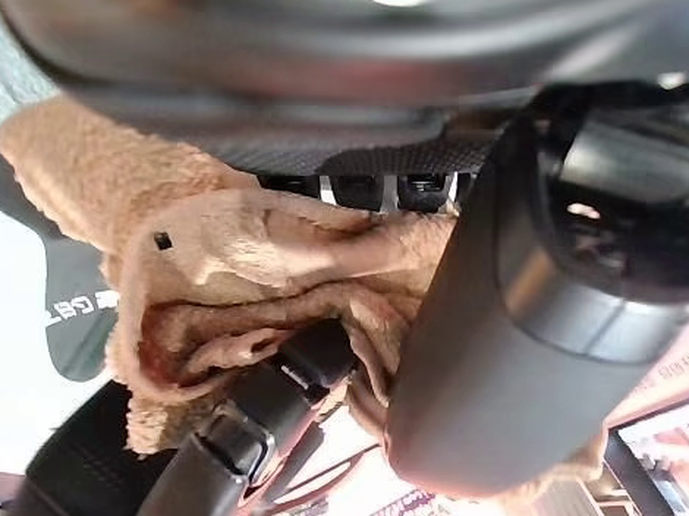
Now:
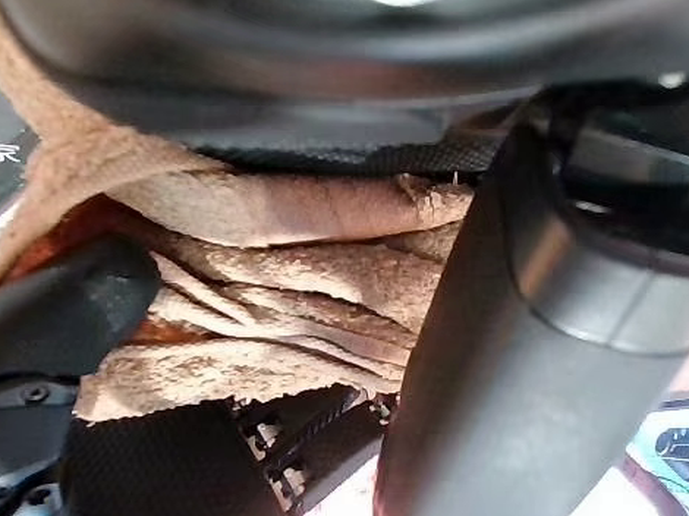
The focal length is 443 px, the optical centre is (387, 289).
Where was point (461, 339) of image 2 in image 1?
on the gripper
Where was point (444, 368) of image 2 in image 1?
on the gripper
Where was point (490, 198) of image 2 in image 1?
on the gripper
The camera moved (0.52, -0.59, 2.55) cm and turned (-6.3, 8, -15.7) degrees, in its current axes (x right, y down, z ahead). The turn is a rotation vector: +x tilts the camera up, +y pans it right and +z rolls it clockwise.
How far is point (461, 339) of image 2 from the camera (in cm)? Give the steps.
Match in image 1: it moves with the camera, so can't triangulate
Estimated depth ≈ 7.2 cm
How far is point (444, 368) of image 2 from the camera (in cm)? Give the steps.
Match in image 1: it moves with the camera, so can't triangulate
Estimated depth ≈ 7.6 cm
